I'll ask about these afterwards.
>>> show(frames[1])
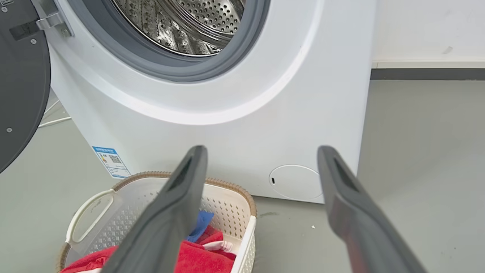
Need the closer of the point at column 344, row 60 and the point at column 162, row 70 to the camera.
The point at column 344, row 60
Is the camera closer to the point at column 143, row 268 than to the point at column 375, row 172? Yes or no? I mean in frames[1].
Yes
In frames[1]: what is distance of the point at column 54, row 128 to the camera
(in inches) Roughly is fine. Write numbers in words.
Forty-four inches
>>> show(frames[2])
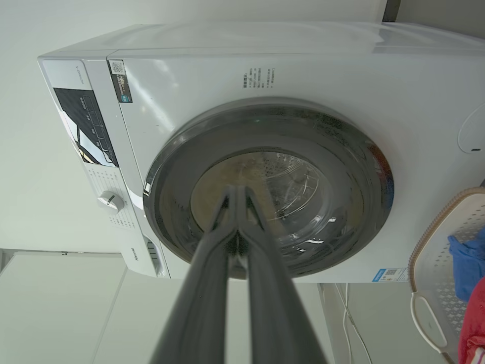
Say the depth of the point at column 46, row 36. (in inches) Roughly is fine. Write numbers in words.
Thirty-four inches
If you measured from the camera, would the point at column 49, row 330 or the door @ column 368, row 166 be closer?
The door @ column 368, row 166
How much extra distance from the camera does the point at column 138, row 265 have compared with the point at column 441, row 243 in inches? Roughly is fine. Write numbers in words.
Nine inches
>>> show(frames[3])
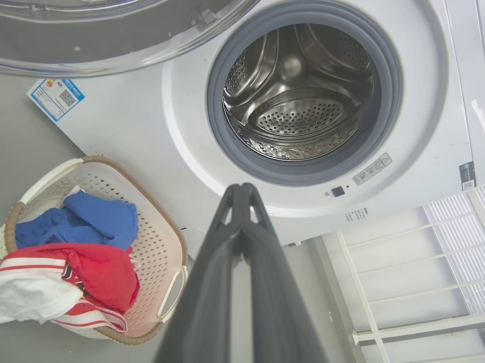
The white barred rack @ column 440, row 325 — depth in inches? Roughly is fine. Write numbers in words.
Fifty-eight inches
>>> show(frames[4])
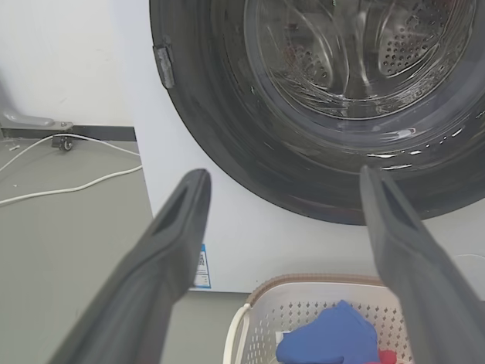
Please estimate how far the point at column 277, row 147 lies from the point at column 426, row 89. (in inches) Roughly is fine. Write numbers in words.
Nine inches
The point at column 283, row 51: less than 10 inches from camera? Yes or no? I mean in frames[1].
No
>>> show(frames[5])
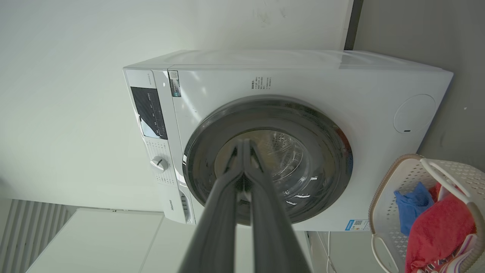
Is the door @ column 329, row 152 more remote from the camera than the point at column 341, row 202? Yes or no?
No
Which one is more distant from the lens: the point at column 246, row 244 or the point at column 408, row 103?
The point at column 246, row 244
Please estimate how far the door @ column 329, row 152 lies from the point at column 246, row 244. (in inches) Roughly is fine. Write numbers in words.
Forty-six inches
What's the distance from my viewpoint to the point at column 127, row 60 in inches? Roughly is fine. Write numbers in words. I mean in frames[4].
Eighteen inches
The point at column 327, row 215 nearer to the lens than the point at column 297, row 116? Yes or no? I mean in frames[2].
No
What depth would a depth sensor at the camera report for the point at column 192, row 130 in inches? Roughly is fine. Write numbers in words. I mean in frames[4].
Nineteen inches
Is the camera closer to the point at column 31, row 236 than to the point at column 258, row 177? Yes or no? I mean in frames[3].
Yes
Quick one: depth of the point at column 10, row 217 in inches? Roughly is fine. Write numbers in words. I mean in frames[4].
Thirty-nine inches
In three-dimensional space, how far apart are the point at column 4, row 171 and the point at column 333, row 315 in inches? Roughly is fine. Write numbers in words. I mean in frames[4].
Forty inches
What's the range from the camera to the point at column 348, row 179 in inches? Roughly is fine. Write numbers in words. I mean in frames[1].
Three inches
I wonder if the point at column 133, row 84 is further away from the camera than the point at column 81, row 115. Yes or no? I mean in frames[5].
No
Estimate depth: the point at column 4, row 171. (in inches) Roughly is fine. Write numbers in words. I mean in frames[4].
Forty-five inches
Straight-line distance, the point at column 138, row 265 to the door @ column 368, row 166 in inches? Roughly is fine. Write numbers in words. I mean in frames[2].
Twenty-six inches
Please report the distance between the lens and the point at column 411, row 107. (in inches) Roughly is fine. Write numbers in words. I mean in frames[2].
Sixteen inches
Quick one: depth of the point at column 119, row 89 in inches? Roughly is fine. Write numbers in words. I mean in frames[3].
Eighteen inches
